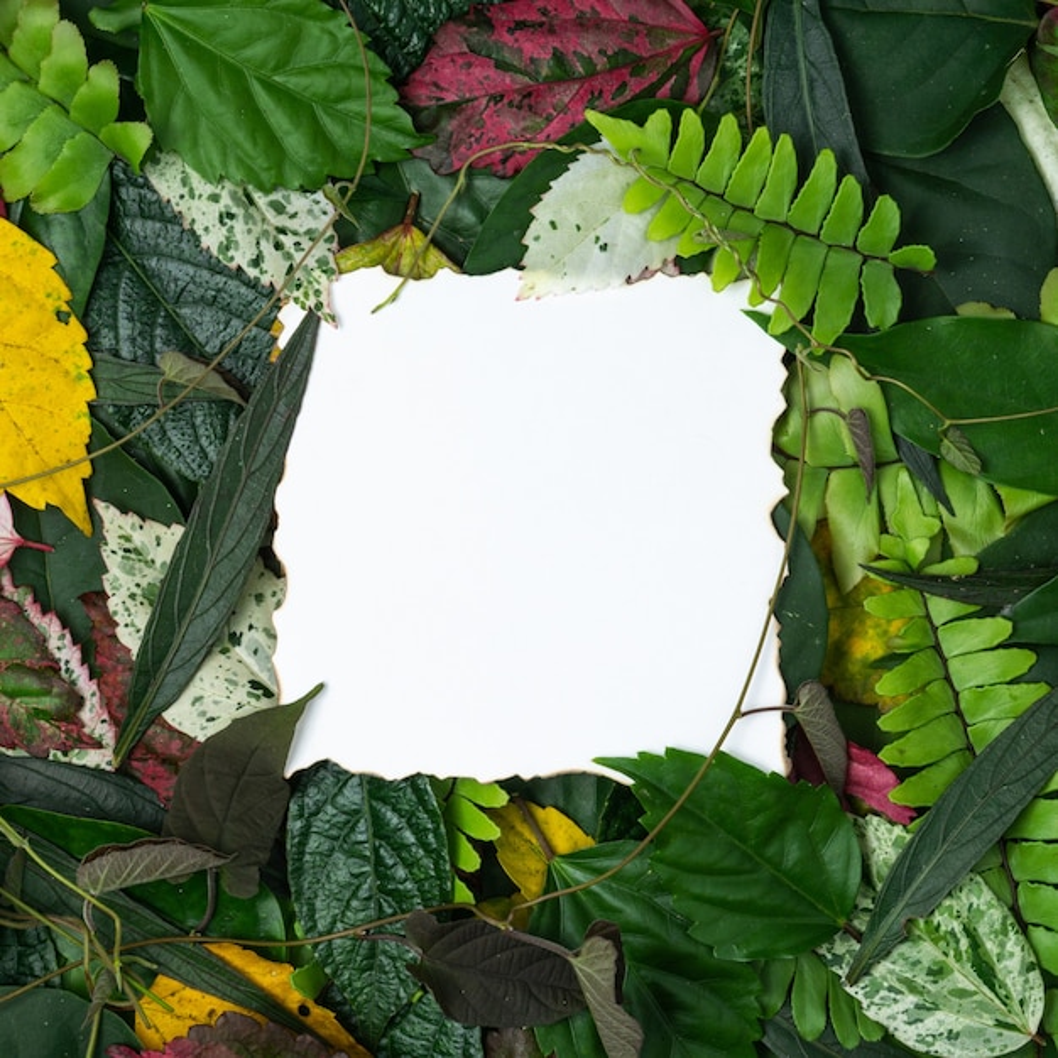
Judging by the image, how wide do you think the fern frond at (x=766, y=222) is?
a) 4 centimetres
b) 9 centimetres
a
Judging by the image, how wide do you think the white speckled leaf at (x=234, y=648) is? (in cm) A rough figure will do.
4 centimetres
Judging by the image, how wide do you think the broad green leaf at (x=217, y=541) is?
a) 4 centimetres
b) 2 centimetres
b
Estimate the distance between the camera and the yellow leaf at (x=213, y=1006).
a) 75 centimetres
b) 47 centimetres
b
